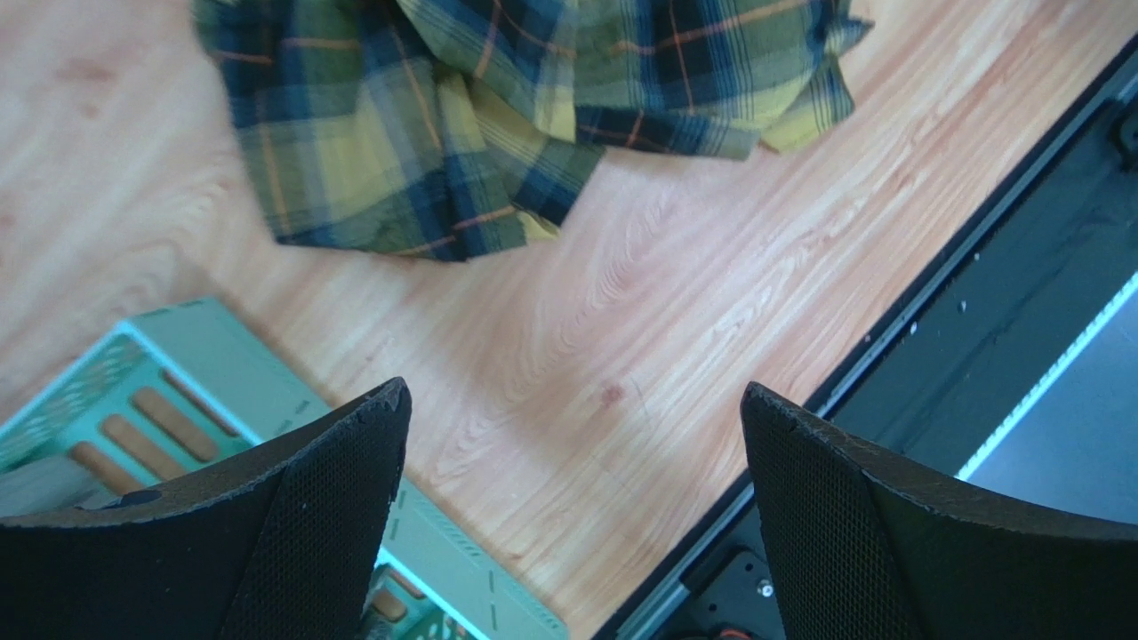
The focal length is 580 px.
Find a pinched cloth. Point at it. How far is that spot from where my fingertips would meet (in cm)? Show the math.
Where the fingertips would meet: at (574, 399), depth ≈ 14.9 cm
Pinched cloth: at (432, 112), depth ≈ 31.5 cm
Ahead = object depth - fingertip depth = 31.5 - 14.9 = 16.6 cm
Right of the fingertips ≈ -7.8 cm
Down from the fingertips ≈ -13.6 cm
Distance = √(ahead² + right² + down²) = √(16.6² + (-7.8)² + (-13.6)²) = 22.8 cm
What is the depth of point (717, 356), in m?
0.403
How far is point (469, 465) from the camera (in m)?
0.383
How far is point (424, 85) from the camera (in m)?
0.311
